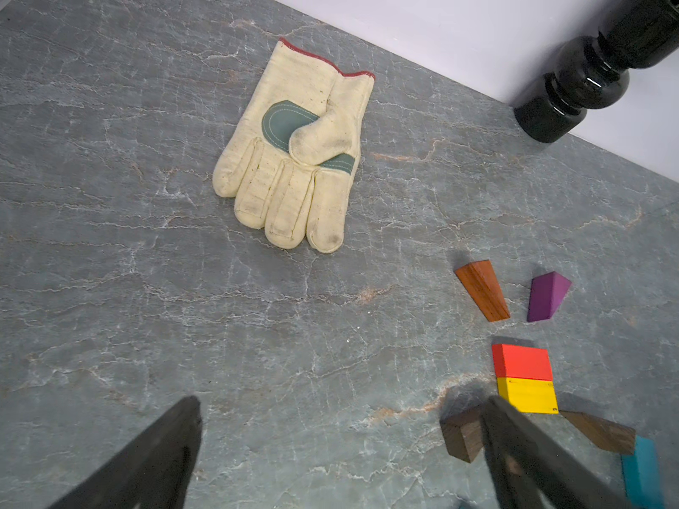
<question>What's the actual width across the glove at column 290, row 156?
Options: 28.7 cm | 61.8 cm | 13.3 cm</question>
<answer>13.3 cm</answer>
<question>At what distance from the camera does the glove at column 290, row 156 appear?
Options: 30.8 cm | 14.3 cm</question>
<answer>30.8 cm</answer>
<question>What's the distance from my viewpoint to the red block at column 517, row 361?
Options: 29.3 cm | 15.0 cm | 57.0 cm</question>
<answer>29.3 cm</answer>
